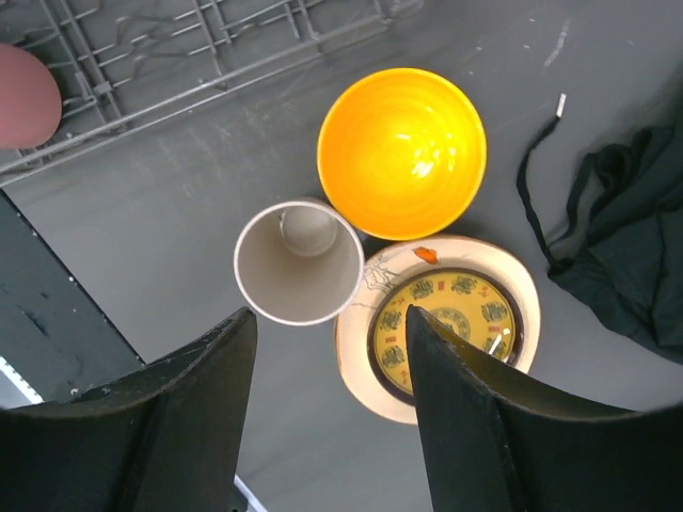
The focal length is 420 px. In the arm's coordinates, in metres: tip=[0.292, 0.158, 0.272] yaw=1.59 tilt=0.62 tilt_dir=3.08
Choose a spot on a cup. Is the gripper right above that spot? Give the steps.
Cup: at (300, 260)
Where the gripper would land: (318, 210)
Offset right in the image ≈ -0.018 m
Offset up in the image ≈ -0.047 m
Image right, in the arm's axes = (cos(yaw), sin(yaw)) = (cos(1.59), sin(1.59)) = (-0.019, 1.000)
Image up, in the arm's axes = (-sin(yaw), cos(yaw)) = (-1.000, -0.019)
Move = offset right * image right + offset up * image up = -0.018 * (-0.019, 1.000) + (-0.047) * (-1.000, -0.019) = (0.047, -0.017) m
Target = tip + move = (0.292, 0.158) + (0.047, -0.017) = (0.339, 0.141) m
Distance to move = sqrt(0.047^2 + (-0.017)^2) = 0.050 m
Lined up (within 0.02 m)? 0.050 >= 0.02, so no
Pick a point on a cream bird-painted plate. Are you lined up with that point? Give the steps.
Cream bird-painted plate: at (471, 283)
Where the gripper would land: (318, 210)
Offset right in the image ≈ 0.143 m
Offset up in the image ≈ -0.065 m
Image right, in the arm's axes = (cos(yaw), sin(yaw)) = (cos(1.59), sin(1.59)) = (-0.019, 1.000)
Image up, in the arm's axes = (-sin(yaw), cos(yaw)) = (-1.000, -0.019)
Move = offset right * image right + offset up * image up = 0.143 * (-0.019, 1.000) + (-0.065) * (-1.000, -0.019) = (0.062, 0.144) m
Target = tip + move = (0.292, 0.158) + (0.062, 0.144) = (0.354, 0.302) m
Distance to move = sqrt(0.062^2 + 0.144^2) = 0.157 m
Lined up (within 0.02 m)? 0.157 >= 0.02, so no
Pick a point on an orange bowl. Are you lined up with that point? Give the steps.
Orange bowl: at (401, 143)
Where the gripper would land: (318, 210)
Offset right in the image ≈ 0.067 m
Offset up in the image ≈ 0.062 m
Image right, in the arm's axes = (cos(yaw), sin(yaw)) = (cos(1.59), sin(1.59)) = (-0.019, 1.000)
Image up, in the arm's axes = (-sin(yaw), cos(yaw)) = (-1.000, -0.019)
Move = offset right * image right + offset up * image up = 0.067 * (-0.019, 1.000) + 0.062 * (-1.000, -0.019) = (-0.063, 0.066) m
Target = tip + move = (0.292, 0.158) + (-0.063, 0.066) = (0.229, 0.224) m
Distance to move = sqrt((-0.063)^2 + 0.066^2) = 0.091 m
Lined up (within 0.02 m)? 0.091 >= 0.02, so no
